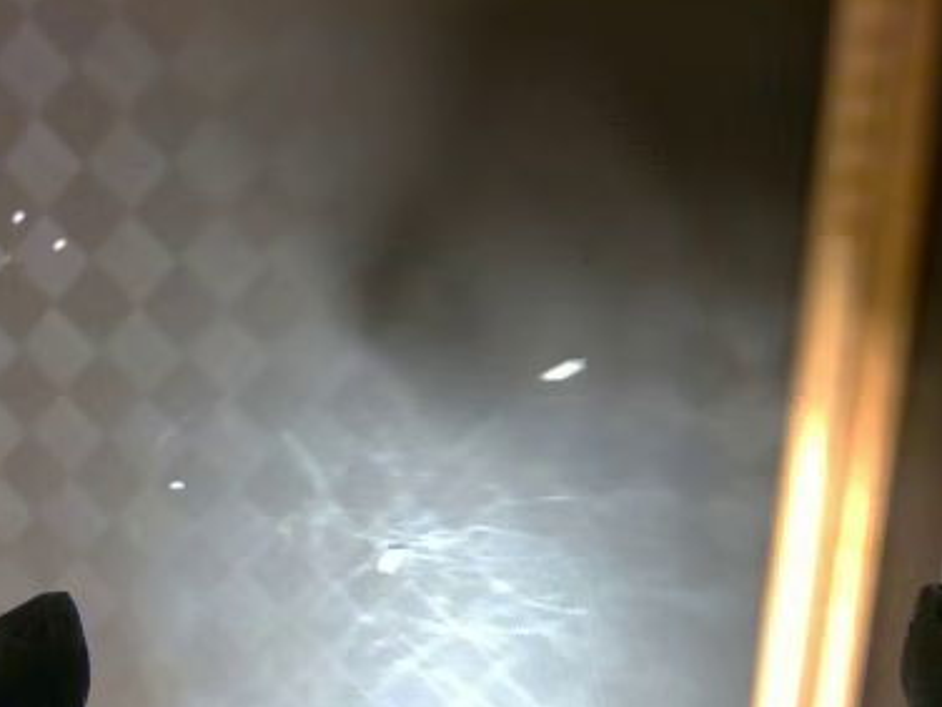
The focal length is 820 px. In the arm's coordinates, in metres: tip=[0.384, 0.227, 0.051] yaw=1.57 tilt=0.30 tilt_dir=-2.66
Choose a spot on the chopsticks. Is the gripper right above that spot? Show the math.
Chopsticks: at (848, 417)
Spot straight below the gripper: (546, 496)
Offset right in the image ≈ 0.052 m
Offset up in the image ≈ 0.019 m
Image right, in the arm's axes = (cos(yaw), sin(yaw)) = (cos(1.57), sin(1.57)) = (0.001, 1.000)
Image up, in the arm's axes = (-sin(yaw), cos(yaw)) = (-1.000, 0.001)
Move = offset right · image right + offset up · image up = 0.052 · (0.001, 1.000) + 0.019 · (-1.000, 0.001) = (-0.019, 0.052) m
Target = tip + move = (0.384, 0.227) + (-0.019, 0.052) = (0.365, 0.279) m
Distance to move = √((-0.019)² + 0.052²) = 0.055 m
Lined up (within 0.02 m)? 0.055 ≥ 0.02, so no
